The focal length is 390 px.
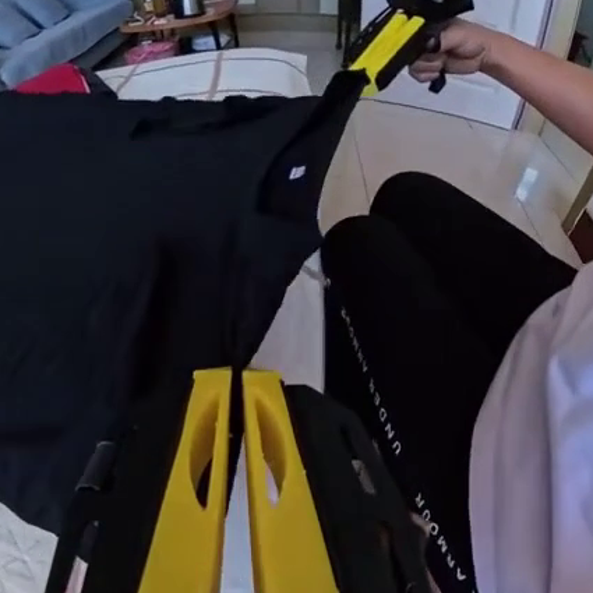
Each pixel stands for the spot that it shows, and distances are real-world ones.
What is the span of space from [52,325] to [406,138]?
79.97 inches

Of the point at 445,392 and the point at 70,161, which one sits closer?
the point at 445,392

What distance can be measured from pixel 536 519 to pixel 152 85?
2.897ft

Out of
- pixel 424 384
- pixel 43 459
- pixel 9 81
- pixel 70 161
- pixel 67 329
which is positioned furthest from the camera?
pixel 9 81

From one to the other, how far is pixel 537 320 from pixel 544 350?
0.057 meters

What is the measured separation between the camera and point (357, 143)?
6.254ft

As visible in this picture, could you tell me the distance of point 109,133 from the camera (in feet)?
1.804

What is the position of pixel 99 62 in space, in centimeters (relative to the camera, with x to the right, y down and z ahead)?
(-131.4, -178.9, 239.0)

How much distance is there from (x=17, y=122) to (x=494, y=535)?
0.913 metres

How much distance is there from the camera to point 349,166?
1760 millimetres

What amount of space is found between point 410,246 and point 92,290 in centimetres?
39.7

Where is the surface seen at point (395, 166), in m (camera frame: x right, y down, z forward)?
(0.465, -0.604, 1.780)

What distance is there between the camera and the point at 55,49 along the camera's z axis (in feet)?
6.267

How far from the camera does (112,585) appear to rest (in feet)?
0.165

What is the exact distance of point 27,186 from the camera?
1.582 ft

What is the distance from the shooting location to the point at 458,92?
206.9 cm

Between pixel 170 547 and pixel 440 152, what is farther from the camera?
pixel 440 152

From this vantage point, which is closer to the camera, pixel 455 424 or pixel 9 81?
pixel 455 424

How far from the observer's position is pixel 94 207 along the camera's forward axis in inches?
17.18

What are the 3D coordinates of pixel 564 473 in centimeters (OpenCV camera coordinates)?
(18.7, 10.5, 21.4)

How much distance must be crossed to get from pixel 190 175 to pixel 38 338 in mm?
264

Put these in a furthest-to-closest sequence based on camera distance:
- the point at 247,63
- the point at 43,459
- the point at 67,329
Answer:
the point at 247,63 > the point at 67,329 > the point at 43,459

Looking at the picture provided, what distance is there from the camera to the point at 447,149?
194.3cm
